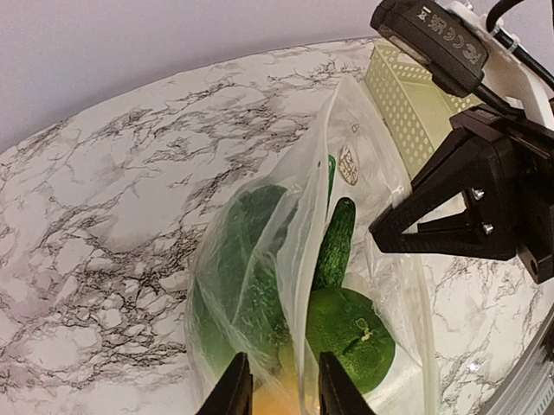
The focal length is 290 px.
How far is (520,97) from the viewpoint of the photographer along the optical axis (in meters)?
0.098

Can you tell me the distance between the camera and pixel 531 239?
4.17 inches

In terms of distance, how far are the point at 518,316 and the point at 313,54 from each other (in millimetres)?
611

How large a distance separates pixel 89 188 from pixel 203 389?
292 millimetres

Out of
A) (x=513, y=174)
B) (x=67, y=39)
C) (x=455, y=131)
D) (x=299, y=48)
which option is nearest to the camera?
(x=513, y=174)

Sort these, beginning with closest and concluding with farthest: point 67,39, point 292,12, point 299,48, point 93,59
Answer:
point 67,39 < point 93,59 < point 292,12 < point 299,48

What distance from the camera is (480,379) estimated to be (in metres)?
0.306

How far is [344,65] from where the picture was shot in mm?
518

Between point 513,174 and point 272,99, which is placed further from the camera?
point 272,99

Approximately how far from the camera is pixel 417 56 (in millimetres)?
105

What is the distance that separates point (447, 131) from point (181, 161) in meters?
0.476

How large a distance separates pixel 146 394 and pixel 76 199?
26.3cm

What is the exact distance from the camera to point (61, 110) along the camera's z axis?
37.2 cm

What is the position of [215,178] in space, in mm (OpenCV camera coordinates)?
(-87, -45, 371)

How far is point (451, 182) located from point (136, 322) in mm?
322

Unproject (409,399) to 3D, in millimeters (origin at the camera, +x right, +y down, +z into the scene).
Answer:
(156, 229, 287)

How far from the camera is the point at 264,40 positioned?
1.620 feet

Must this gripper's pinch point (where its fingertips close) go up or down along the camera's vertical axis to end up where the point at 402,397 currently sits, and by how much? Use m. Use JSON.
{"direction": "down", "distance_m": 0.172}

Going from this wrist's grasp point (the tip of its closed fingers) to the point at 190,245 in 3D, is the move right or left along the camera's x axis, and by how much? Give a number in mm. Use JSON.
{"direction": "left", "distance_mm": 108}

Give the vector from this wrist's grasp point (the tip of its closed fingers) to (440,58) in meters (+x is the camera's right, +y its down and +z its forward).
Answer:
(0.062, -0.115, 0.001)

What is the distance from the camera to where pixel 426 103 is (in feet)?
1.682

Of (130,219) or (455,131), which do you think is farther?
(130,219)

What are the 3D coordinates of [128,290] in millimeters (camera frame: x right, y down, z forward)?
(-176, 89, 296)

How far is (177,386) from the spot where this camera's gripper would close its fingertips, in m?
0.243

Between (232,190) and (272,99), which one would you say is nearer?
(232,190)

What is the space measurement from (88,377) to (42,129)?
400 millimetres

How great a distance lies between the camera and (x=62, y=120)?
0.373 m
